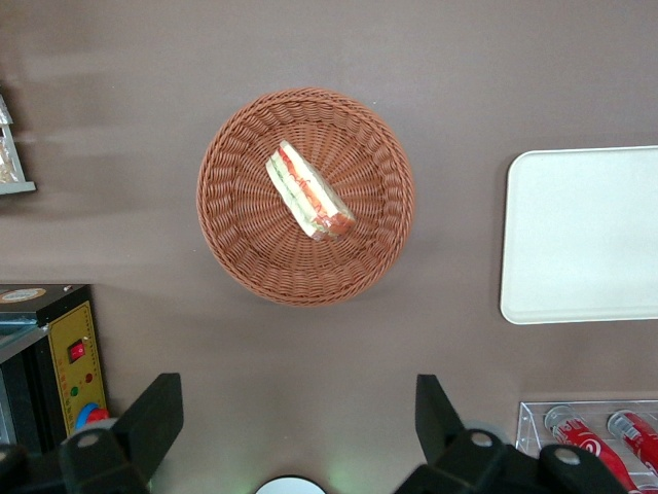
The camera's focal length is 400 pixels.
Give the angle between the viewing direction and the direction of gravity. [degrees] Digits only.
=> 13
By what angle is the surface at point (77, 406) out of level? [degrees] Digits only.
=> 88
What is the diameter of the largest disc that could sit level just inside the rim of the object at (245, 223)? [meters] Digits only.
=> 0.272
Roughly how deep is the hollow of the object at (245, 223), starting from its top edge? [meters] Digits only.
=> 0.046
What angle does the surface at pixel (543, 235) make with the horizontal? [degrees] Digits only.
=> 0
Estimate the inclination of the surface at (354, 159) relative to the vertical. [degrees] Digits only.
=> 88
